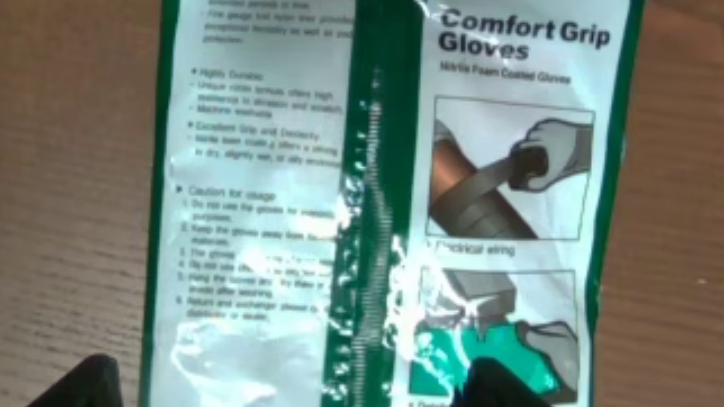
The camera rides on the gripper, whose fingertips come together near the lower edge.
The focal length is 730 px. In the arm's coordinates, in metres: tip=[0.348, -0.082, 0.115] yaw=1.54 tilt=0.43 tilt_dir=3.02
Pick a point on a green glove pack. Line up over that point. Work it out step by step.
Green glove pack: at (403, 73)
Going straight down, the gripper lands at: (264, 249)
Gap right in the picture ≈ 0.037 m
Gap up in the picture ≈ 0.050 m
Picture right, in the arm's axes = (cos(yaw), sin(yaw)) = (cos(1.54), sin(1.54)) = (0.031, 1.000)
Picture up, in the arm's axes = (-sin(yaw), cos(yaw)) = (-1.000, 0.031)
Move = gap right * picture right + gap up * picture up = 0.037 * (0.031, 1.000) + 0.050 * (-1.000, 0.031) = (-0.049, 0.039) m
New position = tip + move = (0.348, -0.082) + (-0.049, 0.039) = (0.299, -0.043) m
Distance to move = sqrt((-0.049)^2 + 0.039^2) = 0.063 m
Lined up before moving (within 0.02 m)? 0.063 >= 0.02, so no
